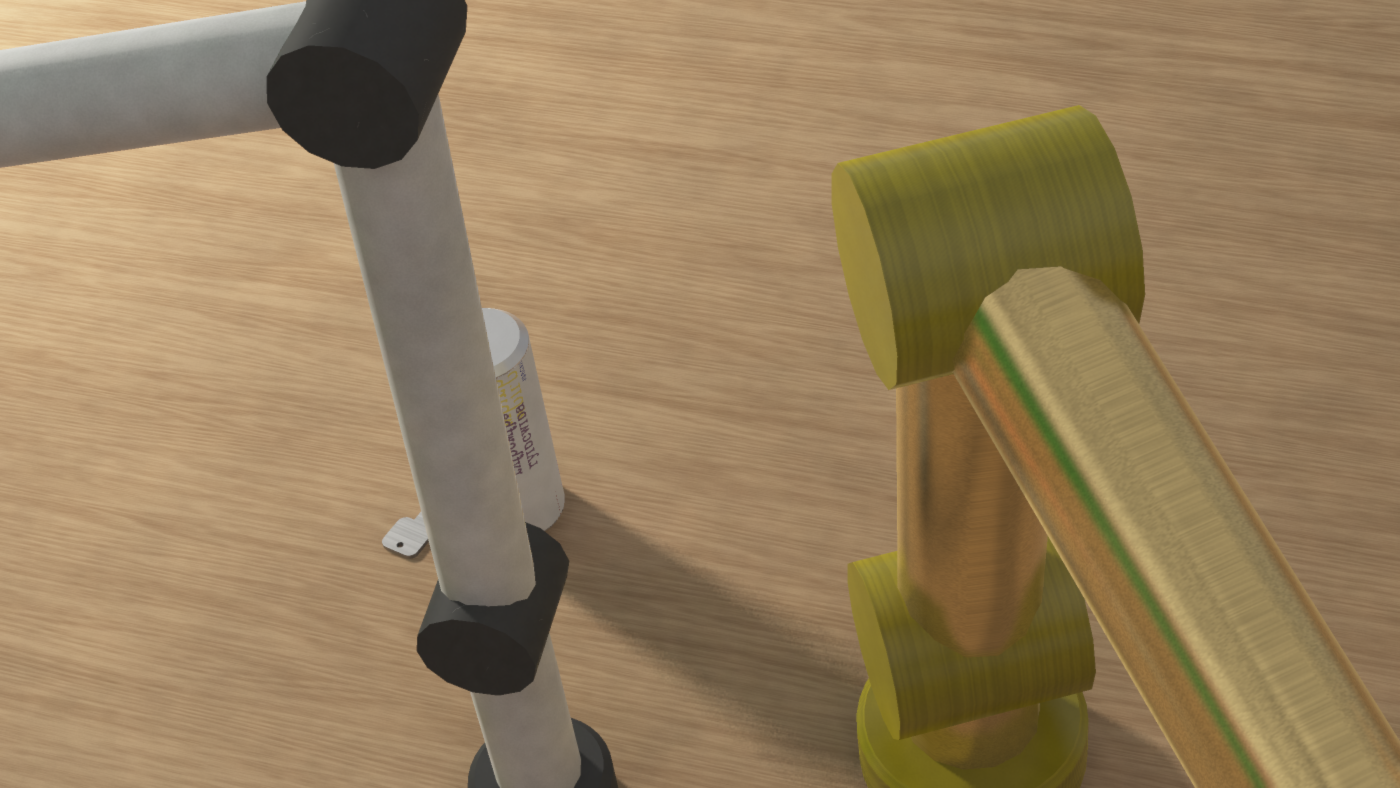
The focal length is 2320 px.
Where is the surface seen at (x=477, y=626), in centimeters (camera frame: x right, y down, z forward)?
(-9.5, 9.9, 98.7)

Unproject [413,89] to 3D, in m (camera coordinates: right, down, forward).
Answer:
(-0.095, -0.101, 0.771)

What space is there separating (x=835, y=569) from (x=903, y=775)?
0.529ft

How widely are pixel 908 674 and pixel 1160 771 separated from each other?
0.576 ft

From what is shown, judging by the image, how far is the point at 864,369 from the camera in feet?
4.348

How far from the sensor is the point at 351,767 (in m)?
1.173

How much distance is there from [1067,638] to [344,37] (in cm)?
44.7

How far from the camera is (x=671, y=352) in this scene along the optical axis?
1351mm

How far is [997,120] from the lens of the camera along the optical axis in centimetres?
146.1

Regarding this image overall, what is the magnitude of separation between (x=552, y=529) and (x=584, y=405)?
9.2 cm

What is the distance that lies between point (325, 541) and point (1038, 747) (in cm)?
41.7

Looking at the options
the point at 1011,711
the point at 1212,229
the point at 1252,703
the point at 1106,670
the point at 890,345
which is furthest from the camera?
the point at 1212,229

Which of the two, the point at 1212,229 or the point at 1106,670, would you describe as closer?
the point at 1106,670

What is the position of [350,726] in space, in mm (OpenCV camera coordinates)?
(-179, 170, 1191)

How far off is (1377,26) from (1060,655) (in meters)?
0.636

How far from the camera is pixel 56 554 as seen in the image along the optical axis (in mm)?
1293

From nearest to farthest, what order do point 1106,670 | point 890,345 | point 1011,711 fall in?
1. point 890,345
2. point 1011,711
3. point 1106,670

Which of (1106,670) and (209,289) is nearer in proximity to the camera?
(1106,670)

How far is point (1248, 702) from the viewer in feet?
2.446

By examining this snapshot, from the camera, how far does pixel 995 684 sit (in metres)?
1.031

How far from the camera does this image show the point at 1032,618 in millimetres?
1024

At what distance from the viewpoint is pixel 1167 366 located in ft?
4.274

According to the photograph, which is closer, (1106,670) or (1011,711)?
(1011,711)
